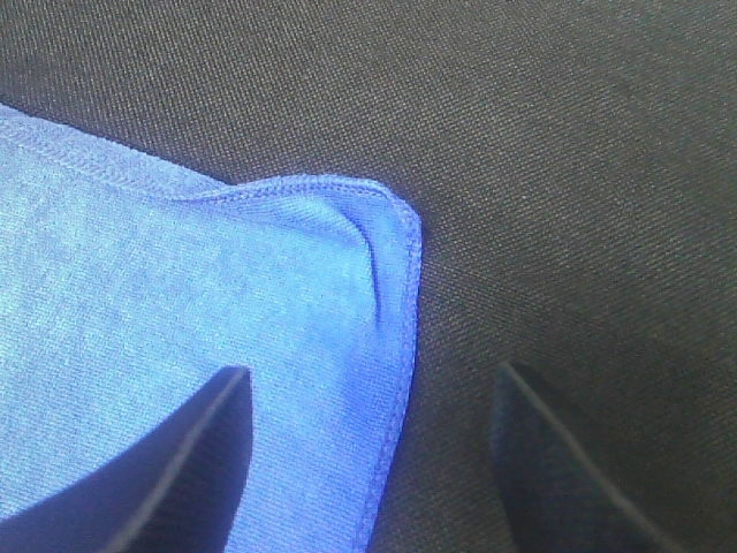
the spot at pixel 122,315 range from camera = 6.4 inches
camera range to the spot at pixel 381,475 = 6.1 inches
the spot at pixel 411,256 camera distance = 6.6 inches
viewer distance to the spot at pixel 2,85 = 7.3 inches
